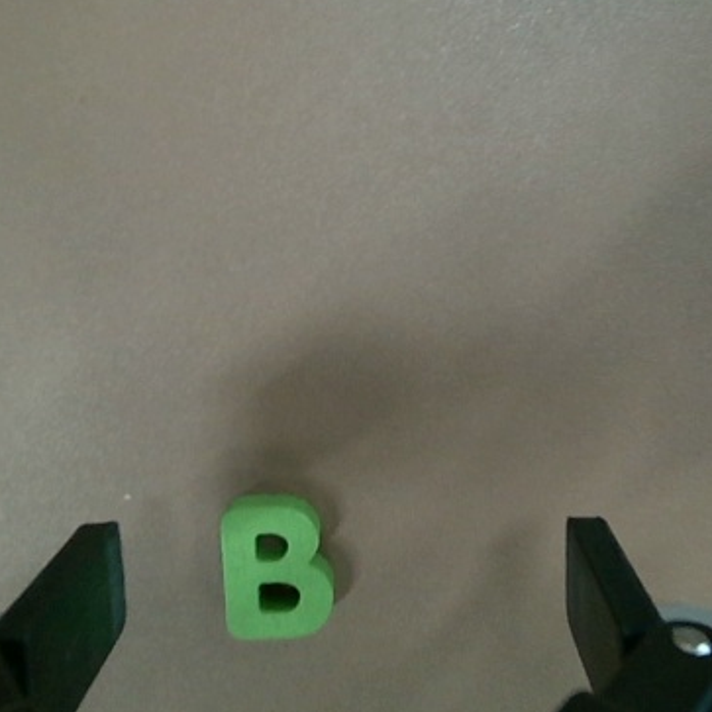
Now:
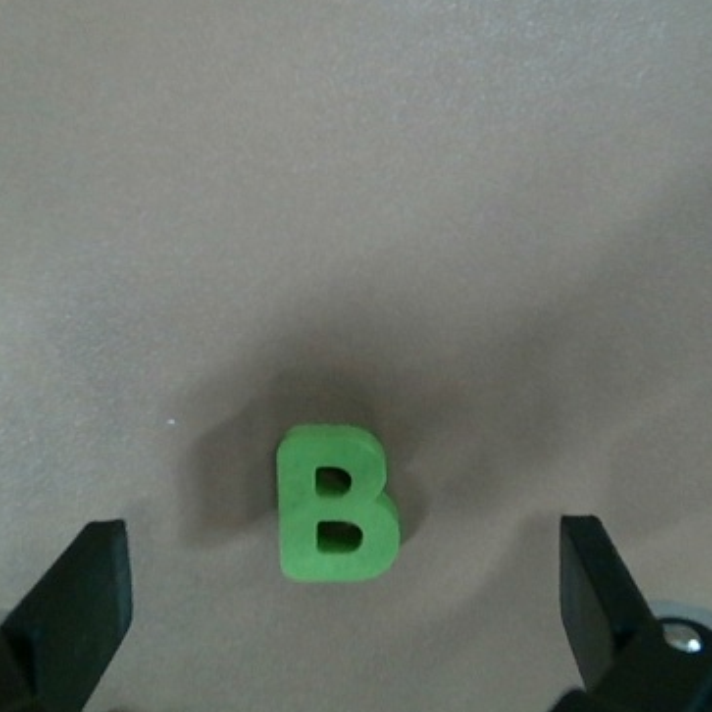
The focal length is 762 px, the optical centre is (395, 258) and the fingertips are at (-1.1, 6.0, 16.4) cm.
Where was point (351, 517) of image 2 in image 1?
[289, 579]
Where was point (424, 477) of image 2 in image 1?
[355, 538]
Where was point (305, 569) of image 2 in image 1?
[250, 629]
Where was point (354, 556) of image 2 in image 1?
[292, 614]
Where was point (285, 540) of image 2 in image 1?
[230, 603]
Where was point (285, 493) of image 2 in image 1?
[229, 560]
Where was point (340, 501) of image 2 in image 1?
[278, 564]
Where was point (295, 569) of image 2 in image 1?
[241, 629]
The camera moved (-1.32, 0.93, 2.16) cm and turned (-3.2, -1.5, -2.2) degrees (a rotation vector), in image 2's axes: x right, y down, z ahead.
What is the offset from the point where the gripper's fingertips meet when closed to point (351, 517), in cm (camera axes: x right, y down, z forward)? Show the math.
Match in image 1: (289, 579)
Lens distortion: small
Corrected for the turn = (289, 579) rotated by (3.2, 1.5, 2.2) degrees = (300, 525)
Disparity in x = 300 - 351 = -51 px
Pixels from centre = 300 - 395 = -95 px
Depth = (focal length * move right - pixels from centre * move ahead) / disparity = (762 * (-1.32) - (-95) * 2.16) / (-51) = (-1005.84 - (-205.2)) / (-51) = -800.64 / (-51) = 15.7 cm
Right of the camera = (x - centre x) * depth / focal length = (351 - 395) * 15.7 / 762 = -0.9 cm
Down from the camera = (y - centre y) * depth / focal length = (517 - 258) * 15.7 / 762 = 5.3 cm
From the fingertips = (right, down, depth) - fingertips = (-0.9, 5.3, 15.7) - (-1.1, 6.0, 16.4) = (0.2, -0.7, -0.7) cm
Would the fingertips close on that exact spot? yes
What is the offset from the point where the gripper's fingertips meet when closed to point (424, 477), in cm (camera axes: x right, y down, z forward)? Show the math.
Match in image 1: (355, 538)
Lens distortion: small
Corrected for the turn = (355, 538) rotated by (3.2, 1.5, 2.2) degrees = (366, 489)
Disparity in x = 366 - 424 = -58 px
Pixels from centre = 366 - 395 = -29 px
Depth = (focal length * move right - pixels from centre * move ahead) / disparity = (762 * (-1.32) - (-29) * 2.16) / (-58) = (-1005.84 - (-62.64)) / (-58) = -943.2 / (-58) = 16.3 cm
Right of the camera = (x - centre x) * depth / focal length = (424 - 395) * 16.3 / 762 = 0.6 cm
Down from the camera = (y - centre y) * depth / focal length = (477 - 258) * 16.3 / 762 = 4.7 cm
From the fingertips = (right, down, depth) - fingertips = (0.6, 4.7, 16.3) - (-1.1, 6.0, 16.4) = (1.7, -1.3, -0.1) cm
Would the fingertips close on that exact spot? maybe
